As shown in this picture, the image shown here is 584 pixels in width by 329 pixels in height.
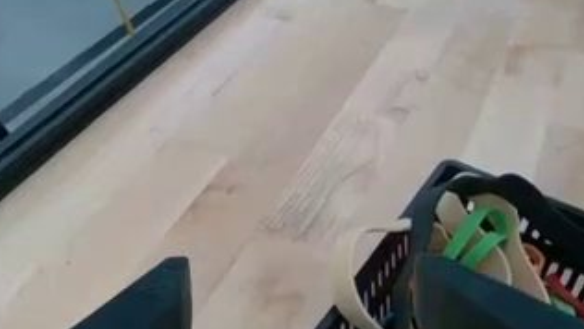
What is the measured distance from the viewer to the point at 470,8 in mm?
562

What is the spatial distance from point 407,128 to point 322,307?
0.540ft

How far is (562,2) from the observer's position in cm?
56.9

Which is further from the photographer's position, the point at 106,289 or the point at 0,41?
the point at 0,41

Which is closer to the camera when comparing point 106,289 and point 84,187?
point 106,289

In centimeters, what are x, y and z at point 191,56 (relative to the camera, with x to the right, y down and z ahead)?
(-8.4, -9.0, 49.3)

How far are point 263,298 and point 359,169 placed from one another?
0.118 meters

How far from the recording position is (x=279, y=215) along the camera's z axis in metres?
0.355

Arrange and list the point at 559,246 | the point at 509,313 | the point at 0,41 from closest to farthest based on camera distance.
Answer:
the point at 509,313, the point at 559,246, the point at 0,41

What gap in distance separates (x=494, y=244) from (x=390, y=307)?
0.176ft

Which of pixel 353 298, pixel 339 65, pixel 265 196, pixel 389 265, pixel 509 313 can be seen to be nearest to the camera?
pixel 509 313

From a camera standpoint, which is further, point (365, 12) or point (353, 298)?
point (365, 12)

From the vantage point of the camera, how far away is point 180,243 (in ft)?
1.103

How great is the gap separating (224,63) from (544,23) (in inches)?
11.16

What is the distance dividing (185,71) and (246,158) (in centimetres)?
12.0

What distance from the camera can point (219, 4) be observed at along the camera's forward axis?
21.54 inches

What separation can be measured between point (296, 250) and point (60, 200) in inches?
5.90

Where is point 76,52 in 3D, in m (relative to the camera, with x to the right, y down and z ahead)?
(-0.777, -0.403, 2.100)

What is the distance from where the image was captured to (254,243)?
13.30 inches

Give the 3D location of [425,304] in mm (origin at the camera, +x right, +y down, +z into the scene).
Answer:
(22, 23, 101)

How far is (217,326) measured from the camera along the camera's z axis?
0.966 feet

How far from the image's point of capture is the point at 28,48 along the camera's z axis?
2.122 meters

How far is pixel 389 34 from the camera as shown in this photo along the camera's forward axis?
20.58 inches
